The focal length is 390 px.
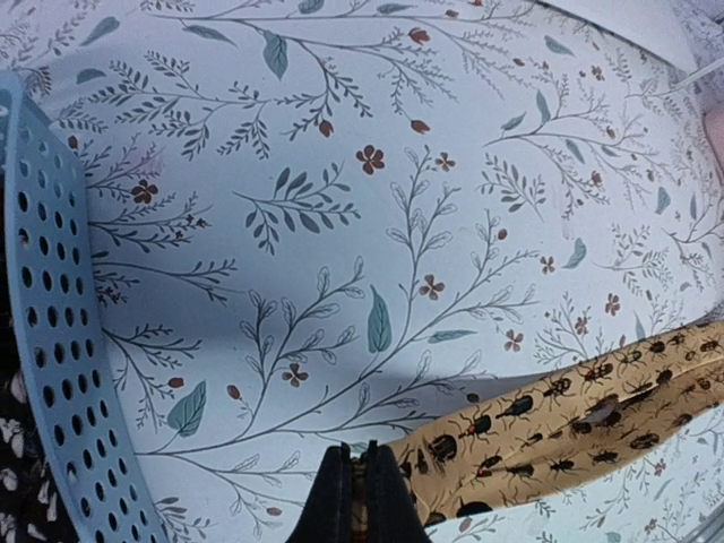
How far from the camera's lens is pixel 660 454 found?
23.4 cm

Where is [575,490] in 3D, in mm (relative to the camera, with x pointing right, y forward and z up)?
(155, 214, -160)

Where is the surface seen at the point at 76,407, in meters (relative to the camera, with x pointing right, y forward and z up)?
(-0.115, 0.121, -0.058)

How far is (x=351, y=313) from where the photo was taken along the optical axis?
20.0 centimetres

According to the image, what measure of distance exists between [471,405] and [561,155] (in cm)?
18.1

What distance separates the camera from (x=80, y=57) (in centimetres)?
18.5

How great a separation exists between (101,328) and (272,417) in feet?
0.333

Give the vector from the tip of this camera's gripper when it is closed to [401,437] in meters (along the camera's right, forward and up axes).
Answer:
(0.023, 0.102, -0.042)

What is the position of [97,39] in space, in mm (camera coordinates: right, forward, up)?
(-176, 188, 153)

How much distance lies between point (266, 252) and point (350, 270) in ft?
0.146

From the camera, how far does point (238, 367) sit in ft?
0.607

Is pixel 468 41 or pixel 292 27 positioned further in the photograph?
pixel 468 41

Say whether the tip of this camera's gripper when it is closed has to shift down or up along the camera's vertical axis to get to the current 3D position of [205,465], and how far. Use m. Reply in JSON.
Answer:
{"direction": "down", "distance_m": 0.054}

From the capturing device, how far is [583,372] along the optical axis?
22.2cm

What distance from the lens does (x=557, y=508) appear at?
0.688ft

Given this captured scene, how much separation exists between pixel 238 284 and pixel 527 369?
6.92 inches

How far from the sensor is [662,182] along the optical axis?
0.871 ft

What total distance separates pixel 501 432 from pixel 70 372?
0.222 metres

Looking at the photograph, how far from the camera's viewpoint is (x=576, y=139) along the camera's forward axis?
0.247m

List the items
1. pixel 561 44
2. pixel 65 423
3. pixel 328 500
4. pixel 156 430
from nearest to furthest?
pixel 328 500 < pixel 65 423 < pixel 156 430 < pixel 561 44

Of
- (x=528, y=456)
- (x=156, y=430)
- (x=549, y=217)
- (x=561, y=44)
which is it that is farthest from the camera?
(x=561, y=44)

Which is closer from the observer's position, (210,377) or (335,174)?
(210,377)

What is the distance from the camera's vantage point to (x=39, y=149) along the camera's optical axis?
122 mm

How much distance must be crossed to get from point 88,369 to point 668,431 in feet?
1.148

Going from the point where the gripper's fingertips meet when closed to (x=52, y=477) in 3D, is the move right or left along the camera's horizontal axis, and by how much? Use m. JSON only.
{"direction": "left", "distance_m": 0.104}

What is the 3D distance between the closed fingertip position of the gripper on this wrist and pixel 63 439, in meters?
0.111

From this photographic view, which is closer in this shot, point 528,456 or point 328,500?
point 328,500
